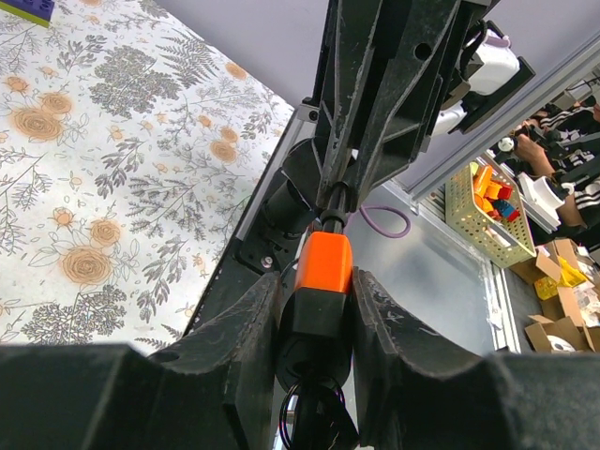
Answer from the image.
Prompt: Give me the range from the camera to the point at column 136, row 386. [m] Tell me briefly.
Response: Estimated at 0.04m.

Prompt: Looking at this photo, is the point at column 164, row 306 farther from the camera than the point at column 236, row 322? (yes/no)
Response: yes

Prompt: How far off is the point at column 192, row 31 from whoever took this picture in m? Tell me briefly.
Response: Estimated at 0.73m.

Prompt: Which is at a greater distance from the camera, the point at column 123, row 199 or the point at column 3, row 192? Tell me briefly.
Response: It would be the point at column 123, row 199.

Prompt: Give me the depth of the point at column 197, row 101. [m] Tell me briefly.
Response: The camera is 0.61m from the point at column 197, row 101.

